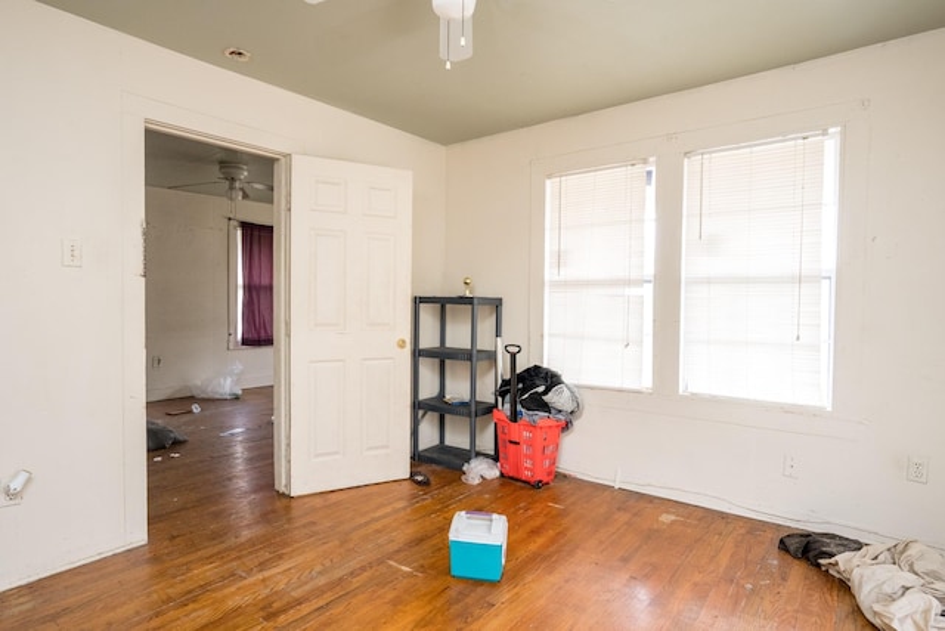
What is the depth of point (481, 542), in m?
2.236
